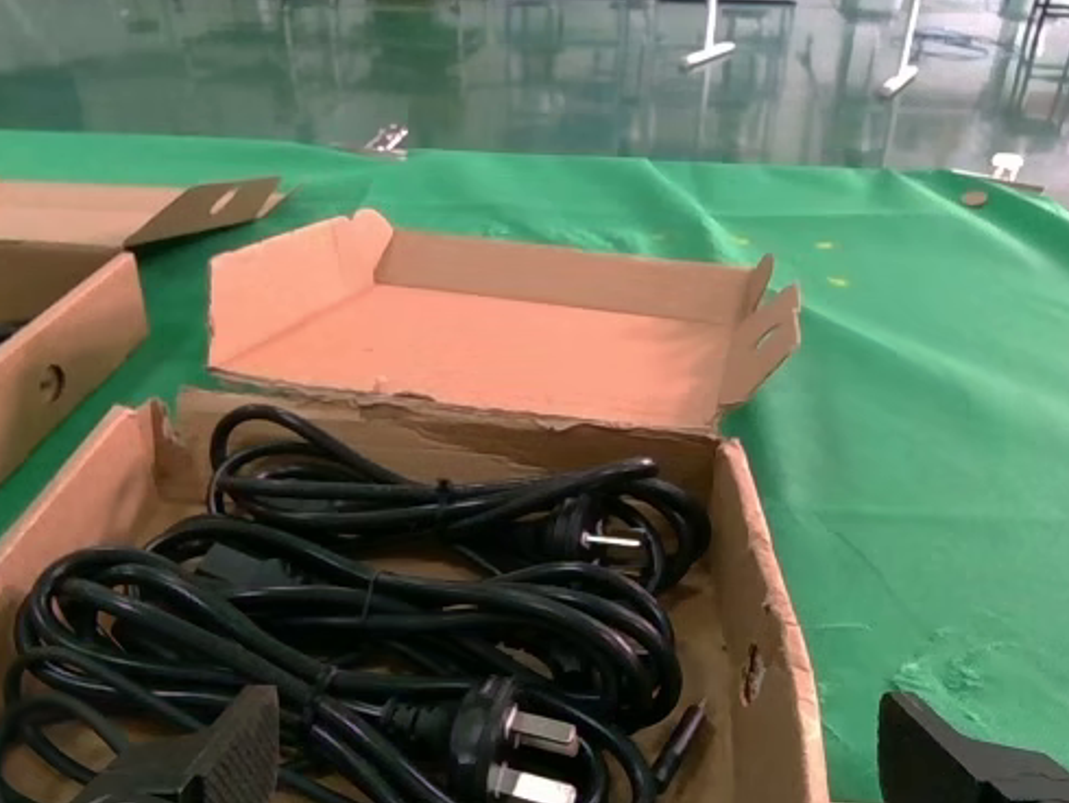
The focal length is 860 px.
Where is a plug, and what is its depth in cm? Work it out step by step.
Pixel: (472, 738)
Edge pixels: (392, 736), (580, 746)
Apparent size = √((580 - 392)² + (746 - 736)²) = 188 px
Actual size ≈ 5.3 cm
Distance = focal length · actual size / apparent size = 860 · 5.3 / 188 = 24.2 cm
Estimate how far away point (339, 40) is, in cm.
404.8
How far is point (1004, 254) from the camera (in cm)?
55.0
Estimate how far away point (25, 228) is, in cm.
59.0
